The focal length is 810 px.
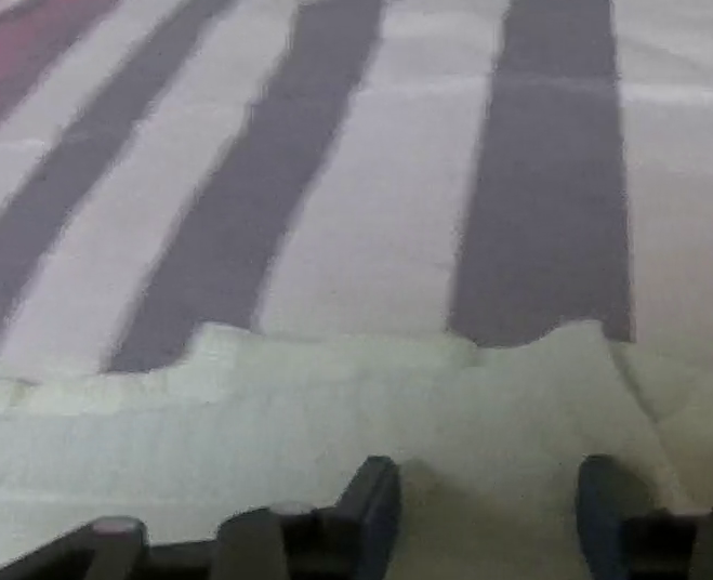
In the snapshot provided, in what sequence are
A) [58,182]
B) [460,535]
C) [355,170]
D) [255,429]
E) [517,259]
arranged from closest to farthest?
[460,535], [255,429], [517,259], [355,170], [58,182]

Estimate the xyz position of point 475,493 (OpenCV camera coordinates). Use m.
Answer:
(0.022, 0.039, 0.150)

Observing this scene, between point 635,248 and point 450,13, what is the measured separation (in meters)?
0.18

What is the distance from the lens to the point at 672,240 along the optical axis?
211 mm

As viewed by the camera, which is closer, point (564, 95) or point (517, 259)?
point (517, 259)

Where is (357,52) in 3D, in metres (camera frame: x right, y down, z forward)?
(-0.001, -0.103, 0.342)

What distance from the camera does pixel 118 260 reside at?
0.895 feet

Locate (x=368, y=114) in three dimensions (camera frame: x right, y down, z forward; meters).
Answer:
(0.004, -0.066, 0.300)

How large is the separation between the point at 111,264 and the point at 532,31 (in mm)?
193

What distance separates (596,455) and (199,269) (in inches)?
5.91

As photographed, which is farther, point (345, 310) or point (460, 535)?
point (345, 310)

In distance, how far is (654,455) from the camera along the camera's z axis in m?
0.14

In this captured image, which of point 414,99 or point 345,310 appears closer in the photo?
point 345,310

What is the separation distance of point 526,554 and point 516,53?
226 millimetres

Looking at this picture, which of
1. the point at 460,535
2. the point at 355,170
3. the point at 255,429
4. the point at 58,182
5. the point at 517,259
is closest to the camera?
the point at 460,535

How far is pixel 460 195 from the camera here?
24.8 cm

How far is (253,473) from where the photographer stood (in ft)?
0.59

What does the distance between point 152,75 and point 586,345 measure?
29.2 centimetres

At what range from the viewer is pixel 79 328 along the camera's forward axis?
0.25m

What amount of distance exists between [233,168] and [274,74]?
7.1 centimetres

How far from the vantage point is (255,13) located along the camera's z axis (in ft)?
1.35

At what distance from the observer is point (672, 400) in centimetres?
15.3

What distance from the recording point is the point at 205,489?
0.18 meters
